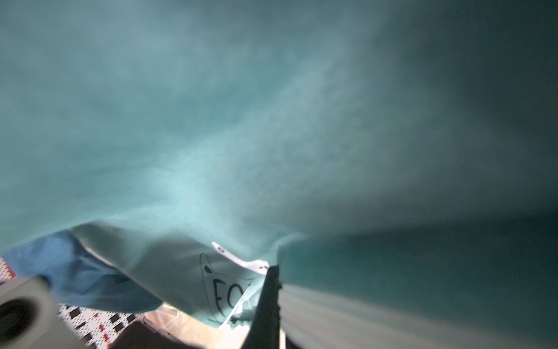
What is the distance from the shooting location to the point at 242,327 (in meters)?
0.195

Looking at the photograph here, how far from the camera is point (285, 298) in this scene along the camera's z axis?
9.8 cm

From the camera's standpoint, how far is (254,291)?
142 millimetres

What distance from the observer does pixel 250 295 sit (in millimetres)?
144
